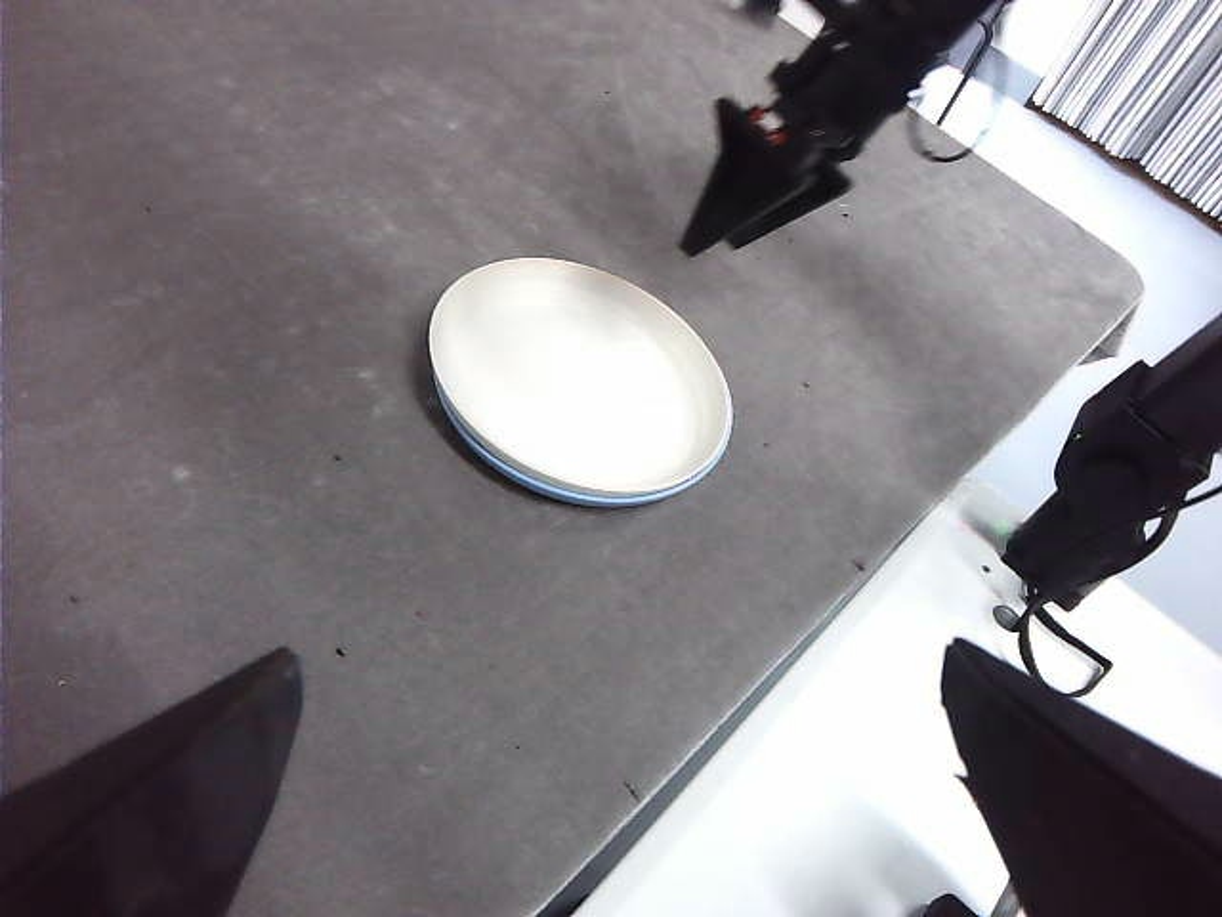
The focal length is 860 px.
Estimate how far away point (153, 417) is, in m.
0.484
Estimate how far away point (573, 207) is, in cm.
72.7
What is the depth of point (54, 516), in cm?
43.2
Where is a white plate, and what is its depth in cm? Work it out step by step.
Pixel: (583, 383)
Edges: (439, 301), (718, 456)
Span in pixels = √((718 - 439)² + (456 - 301)²) = 319 px
True span ≈ 20.4 cm
Distance = focal length × true span / span in pixels = 860 × 20.4 / 319 = 55.0 cm
